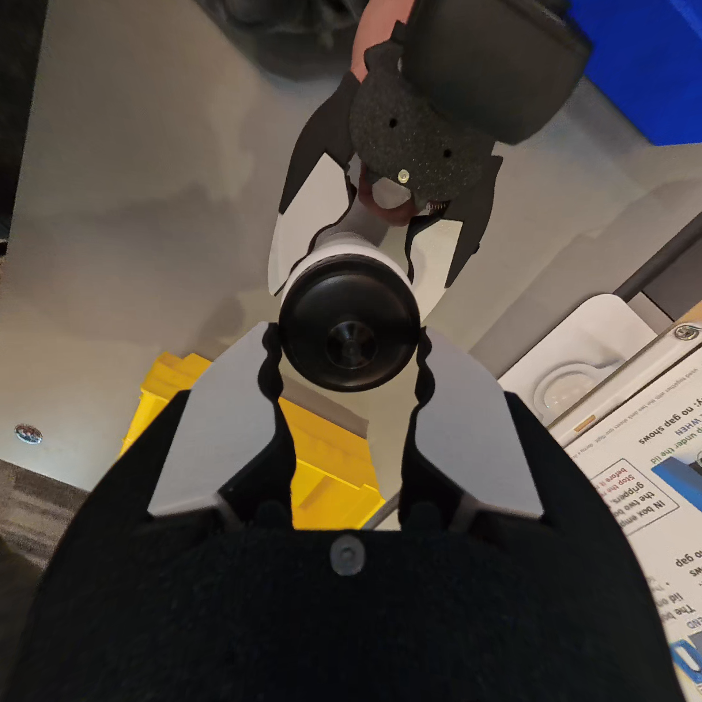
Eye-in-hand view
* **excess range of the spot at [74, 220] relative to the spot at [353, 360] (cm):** 17.1
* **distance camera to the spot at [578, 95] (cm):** 25.9
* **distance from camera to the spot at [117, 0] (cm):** 23.3
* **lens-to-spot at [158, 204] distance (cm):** 29.6
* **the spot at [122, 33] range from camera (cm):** 24.1
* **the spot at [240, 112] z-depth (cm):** 26.4
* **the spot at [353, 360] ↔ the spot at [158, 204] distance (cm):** 29.6
